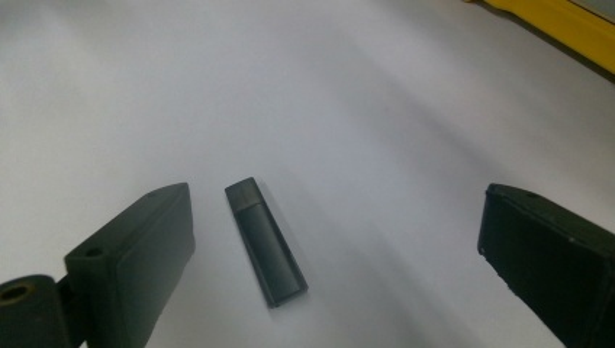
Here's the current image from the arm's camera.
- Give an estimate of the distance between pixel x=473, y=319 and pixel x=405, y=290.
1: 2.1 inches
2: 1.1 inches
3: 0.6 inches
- 2
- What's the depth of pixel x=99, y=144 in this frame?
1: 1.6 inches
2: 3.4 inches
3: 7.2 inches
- 3
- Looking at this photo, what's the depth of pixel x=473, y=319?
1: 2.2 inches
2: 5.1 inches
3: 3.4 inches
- 2
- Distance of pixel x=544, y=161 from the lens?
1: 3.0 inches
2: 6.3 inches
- 2
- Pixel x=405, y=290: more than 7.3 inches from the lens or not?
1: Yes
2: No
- 2
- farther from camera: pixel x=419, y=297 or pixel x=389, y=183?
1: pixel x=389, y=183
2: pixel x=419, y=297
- 1
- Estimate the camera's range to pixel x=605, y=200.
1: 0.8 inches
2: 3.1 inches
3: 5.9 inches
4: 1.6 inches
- 3
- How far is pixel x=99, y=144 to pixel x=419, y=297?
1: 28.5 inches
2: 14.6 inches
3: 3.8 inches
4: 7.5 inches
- 4
